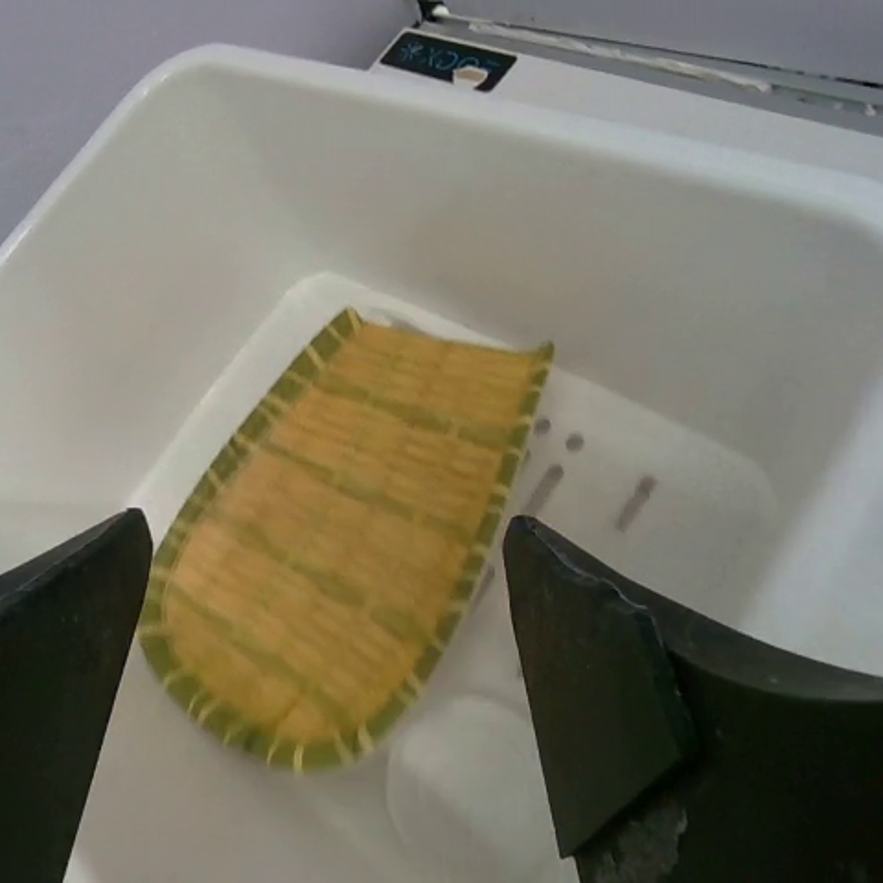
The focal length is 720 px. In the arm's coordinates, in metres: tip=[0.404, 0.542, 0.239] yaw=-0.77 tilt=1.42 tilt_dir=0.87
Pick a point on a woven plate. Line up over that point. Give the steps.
Woven plate: pixel (355, 534)
Spot straight below the gripper: (488, 670)
Error right in the image ≈ -0.051 m
Error up in the image ≈ 0.059 m
Image right, in the arm's axes = (cos(yaw), sin(yaw)) = (cos(-0.77), sin(-0.77)) = (0.718, -0.696)
Image up, in the arm's axes = (-sin(yaw), cos(yaw)) = (0.696, 0.718)
Move = error right * image right + error up * image up = -0.051 * (0.718, -0.696) + 0.059 * (0.696, 0.718) = (0.004, 0.078) m
Target = tip + move = (0.404, 0.542) + (0.004, 0.078) = (0.408, 0.620) m
Distance to move = sqrt(0.004^2 + 0.078^2) = 0.078 m
Lined up already (within 0.02 m)? 0.078 >= 0.02, so no
